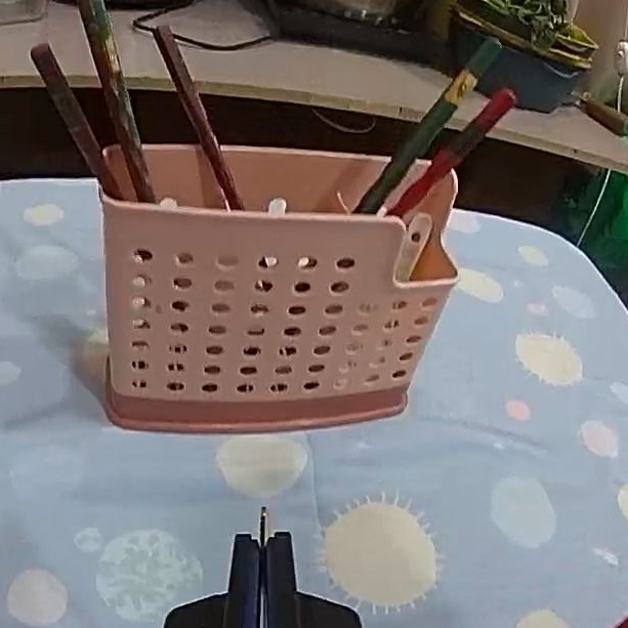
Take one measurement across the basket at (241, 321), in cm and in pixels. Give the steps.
Actual span ≈ 15.7 cm
Edge pixels: (279, 149), (279, 428)
Apparent span = 428 − 149 = 279 px
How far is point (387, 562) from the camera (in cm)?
31.7
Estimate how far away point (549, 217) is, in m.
1.042
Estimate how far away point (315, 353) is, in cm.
33.4
